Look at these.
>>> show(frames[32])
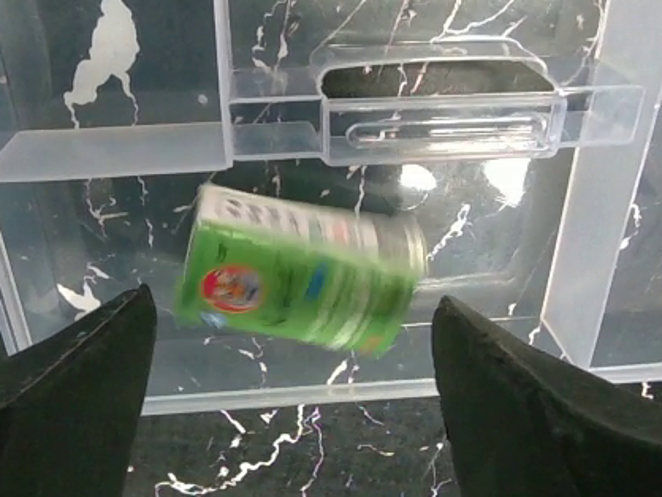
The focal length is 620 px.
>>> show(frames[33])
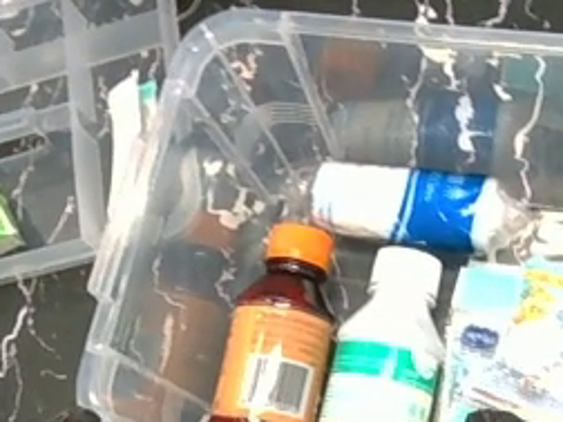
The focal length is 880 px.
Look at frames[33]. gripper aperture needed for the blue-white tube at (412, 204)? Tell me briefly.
roughly 1.3 inches
